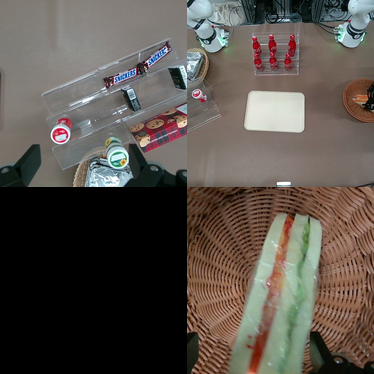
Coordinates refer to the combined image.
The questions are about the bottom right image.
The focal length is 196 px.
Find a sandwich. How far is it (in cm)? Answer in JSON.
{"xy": [282, 304], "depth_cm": 14.0}
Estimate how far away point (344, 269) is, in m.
0.206
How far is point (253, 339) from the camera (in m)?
0.131
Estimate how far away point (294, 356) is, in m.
0.131
